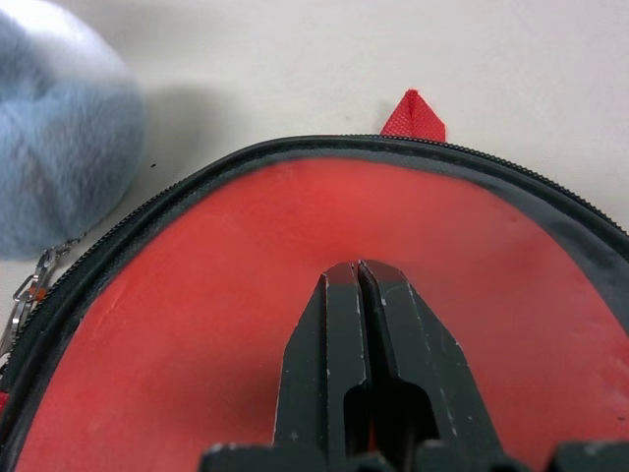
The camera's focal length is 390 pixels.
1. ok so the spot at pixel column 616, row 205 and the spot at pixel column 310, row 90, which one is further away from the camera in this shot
spot at pixel column 310, row 90
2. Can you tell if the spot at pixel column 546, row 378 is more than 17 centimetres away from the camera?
No
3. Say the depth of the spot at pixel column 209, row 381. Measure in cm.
9.6
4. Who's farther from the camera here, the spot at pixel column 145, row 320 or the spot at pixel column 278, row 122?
spot at pixel column 278, row 122
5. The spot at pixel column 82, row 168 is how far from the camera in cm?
11.7
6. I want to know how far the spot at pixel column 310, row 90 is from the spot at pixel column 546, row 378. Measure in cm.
12.8
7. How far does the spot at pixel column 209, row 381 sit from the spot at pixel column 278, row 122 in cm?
10.1
